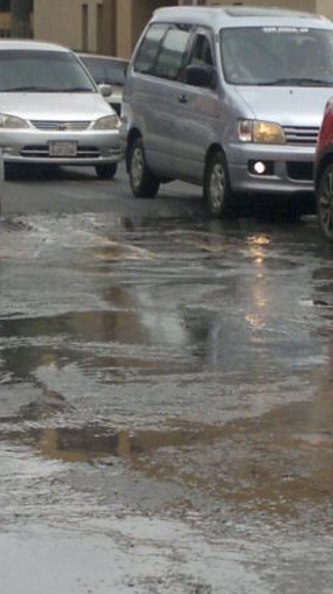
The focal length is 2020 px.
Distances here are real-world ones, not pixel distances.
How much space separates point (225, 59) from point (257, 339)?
9.19 m

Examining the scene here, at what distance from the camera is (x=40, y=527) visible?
6.64 meters

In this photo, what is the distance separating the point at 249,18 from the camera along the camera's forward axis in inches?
807

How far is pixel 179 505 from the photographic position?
698 centimetres

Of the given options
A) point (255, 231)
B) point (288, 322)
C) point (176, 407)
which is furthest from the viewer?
point (255, 231)

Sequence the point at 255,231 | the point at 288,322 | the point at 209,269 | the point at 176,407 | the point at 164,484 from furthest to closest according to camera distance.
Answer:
the point at 255,231 > the point at 209,269 > the point at 288,322 > the point at 176,407 > the point at 164,484

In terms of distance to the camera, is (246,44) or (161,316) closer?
(161,316)

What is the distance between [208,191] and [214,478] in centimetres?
1230

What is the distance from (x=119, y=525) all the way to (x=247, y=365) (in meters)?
3.58

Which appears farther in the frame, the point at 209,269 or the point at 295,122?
the point at 295,122

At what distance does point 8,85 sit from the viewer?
25.6 m

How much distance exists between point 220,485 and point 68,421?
142 cm

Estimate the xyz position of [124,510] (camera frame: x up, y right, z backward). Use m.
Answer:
(-0.73, -0.14, -6.91)

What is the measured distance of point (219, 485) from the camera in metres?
7.33

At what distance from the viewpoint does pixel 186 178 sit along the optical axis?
66.9 feet

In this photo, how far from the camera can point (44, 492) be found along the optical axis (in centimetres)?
717

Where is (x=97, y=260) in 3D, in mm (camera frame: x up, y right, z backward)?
(279, -522, -15312)

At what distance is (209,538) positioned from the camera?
652 centimetres

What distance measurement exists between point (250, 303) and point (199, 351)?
2.16m

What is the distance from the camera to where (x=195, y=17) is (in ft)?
68.0

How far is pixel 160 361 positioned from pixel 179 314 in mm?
1906

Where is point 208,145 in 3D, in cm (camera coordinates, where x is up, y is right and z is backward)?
(148, 41, -1974)

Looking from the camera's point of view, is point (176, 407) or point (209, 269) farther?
point (209, 269)
